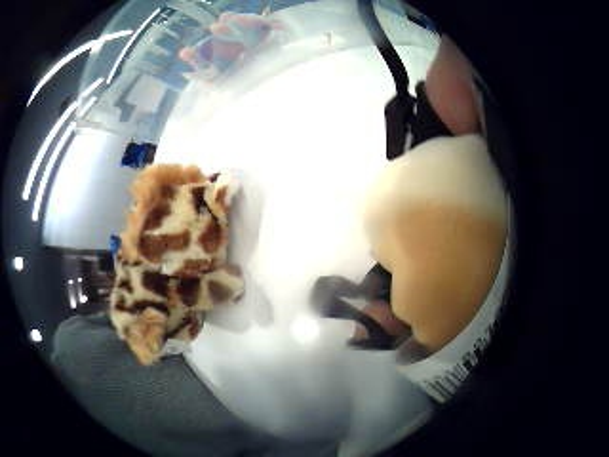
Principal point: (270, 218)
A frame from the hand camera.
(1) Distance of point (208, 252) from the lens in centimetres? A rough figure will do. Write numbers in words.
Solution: nine centimetres
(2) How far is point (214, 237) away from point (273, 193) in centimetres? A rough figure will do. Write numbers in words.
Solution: five centimetres
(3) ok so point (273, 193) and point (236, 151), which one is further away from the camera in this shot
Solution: point (236, 151)
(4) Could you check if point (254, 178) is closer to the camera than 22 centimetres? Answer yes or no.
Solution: yes
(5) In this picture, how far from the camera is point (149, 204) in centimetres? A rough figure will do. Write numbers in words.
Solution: eight centimetres
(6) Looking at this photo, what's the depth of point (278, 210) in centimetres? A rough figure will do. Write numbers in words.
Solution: ten centimetres
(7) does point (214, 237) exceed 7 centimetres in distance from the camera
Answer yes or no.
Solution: yes
